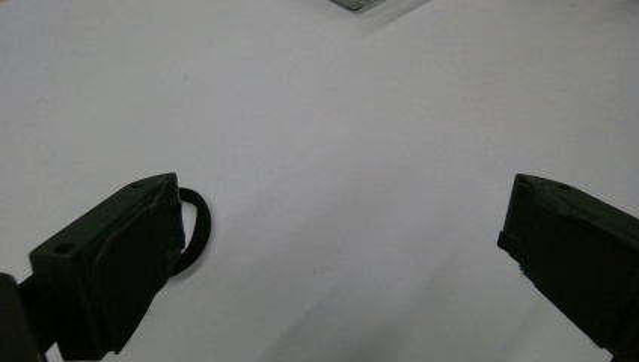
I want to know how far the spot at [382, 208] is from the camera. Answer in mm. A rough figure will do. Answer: 165 millimeters
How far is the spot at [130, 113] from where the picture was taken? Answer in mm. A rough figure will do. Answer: 214 millimeters
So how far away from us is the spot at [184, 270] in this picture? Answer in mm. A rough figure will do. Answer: 152 millimeters
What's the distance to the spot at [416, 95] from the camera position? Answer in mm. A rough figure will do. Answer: 212 millimeters
